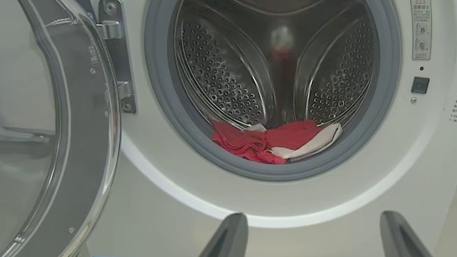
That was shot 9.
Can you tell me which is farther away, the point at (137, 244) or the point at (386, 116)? the point at (137, 244)
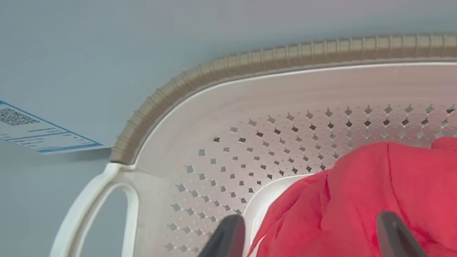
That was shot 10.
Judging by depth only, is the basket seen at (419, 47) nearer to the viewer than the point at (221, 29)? yes
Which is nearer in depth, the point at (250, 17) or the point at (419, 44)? the point at (419, 44)
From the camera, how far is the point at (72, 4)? about 0.188 m
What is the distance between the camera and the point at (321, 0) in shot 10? about 0.164 m
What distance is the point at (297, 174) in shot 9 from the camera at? about 0.498 m
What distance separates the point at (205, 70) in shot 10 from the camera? about 0.175 m
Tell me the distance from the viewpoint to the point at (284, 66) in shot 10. about 0.168 m
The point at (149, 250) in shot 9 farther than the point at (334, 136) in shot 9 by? about 0.096 m
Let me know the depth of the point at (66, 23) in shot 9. about 0.324 m
